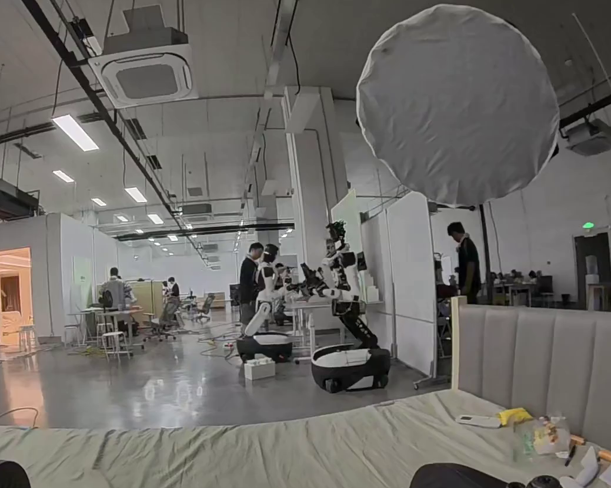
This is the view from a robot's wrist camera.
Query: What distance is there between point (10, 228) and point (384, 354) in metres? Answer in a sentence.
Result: From point (10, 228) to point (384, 354) it is 7.73 metres.
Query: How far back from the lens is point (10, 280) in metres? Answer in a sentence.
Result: The distance between the lens and point (10, 280) is 5.32 metres.
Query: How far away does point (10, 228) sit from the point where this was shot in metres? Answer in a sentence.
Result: The depth of point (10, 228) is 5.43 metres.
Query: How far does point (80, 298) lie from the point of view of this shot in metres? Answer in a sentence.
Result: The distance between the lens and point (80, 298) is 6.05 metres.
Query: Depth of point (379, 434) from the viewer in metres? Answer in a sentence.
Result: The camera is separated from point (379, 434) by 0.92 metres.
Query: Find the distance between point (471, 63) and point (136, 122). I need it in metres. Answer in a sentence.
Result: distance from point (471, 63) to point (136, 122) is roughly 7.43 metres
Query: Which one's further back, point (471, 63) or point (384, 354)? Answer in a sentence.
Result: Of point (471, 63) and point (384, 354), the one farther from the camera is point (384, 354).
